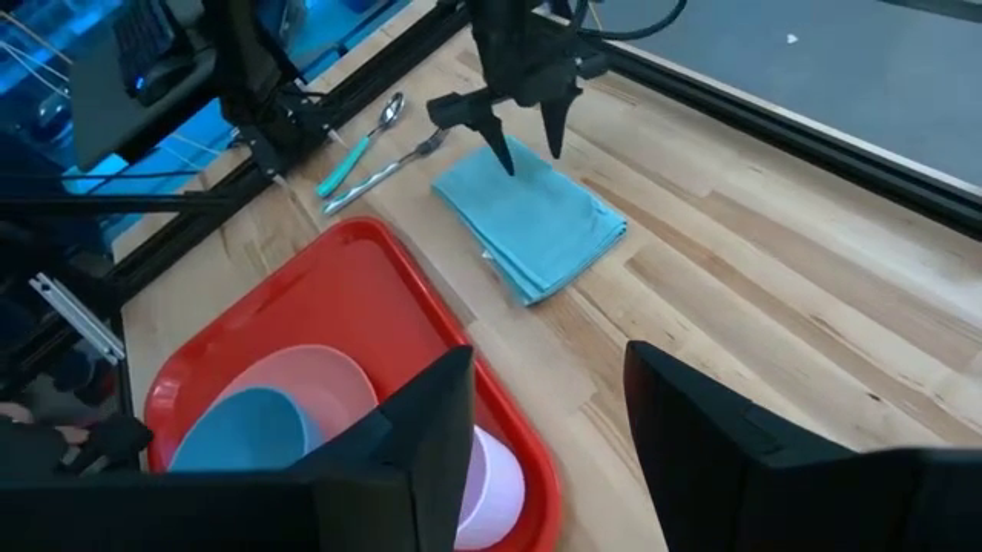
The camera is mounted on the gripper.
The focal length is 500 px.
Input: the depth at the teal napkin near (x=543, y=227)? [centimeters] Roughly is fine. Just the number.
Output: 51
Input: Is the gripper pointing at the teal napkin near (x=543, y=227) tightly enough, meaning within 4 cm? Reply YES or NO.
Output: NO
